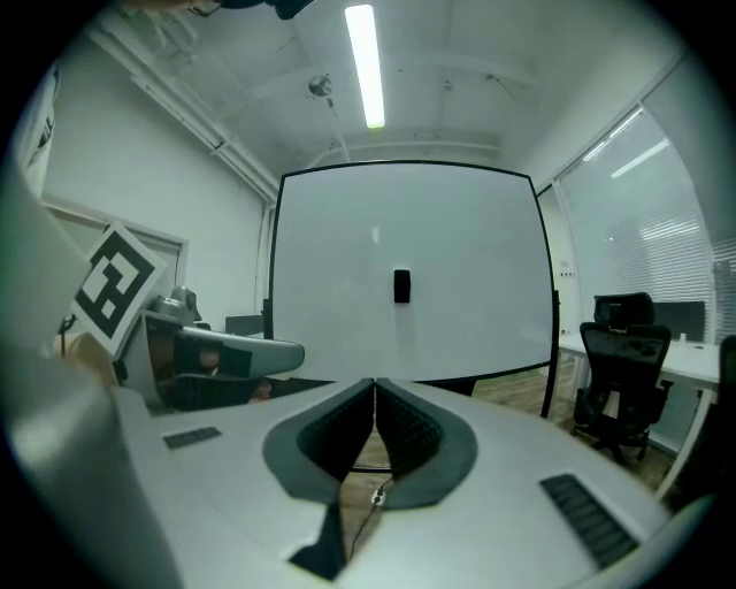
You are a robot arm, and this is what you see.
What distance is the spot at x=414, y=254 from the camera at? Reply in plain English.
From the viewpoint of this photo, the spot at x=414, y=254 is 57.1 cm away.
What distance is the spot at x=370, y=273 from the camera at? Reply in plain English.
From the viewpoint of this photo, the spot at x=370, y=273 is 57.7 cm away.
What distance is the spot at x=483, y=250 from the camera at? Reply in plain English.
From the viewpoint of this photo, the spot at x=483, y=250 is 55.3 cm away.
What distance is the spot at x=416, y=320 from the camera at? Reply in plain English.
From the viewpoint of this photo, the spot at x=416, y=320 is 55.4 cm away.
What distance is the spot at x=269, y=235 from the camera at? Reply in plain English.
From the viewpoint of this photo, the spot at x=269, y=235 is 239.4 cm away.
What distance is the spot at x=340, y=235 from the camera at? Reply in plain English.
From the viewpoint of this photo, the spot at x=340, y=235 is 59.6 cm away.
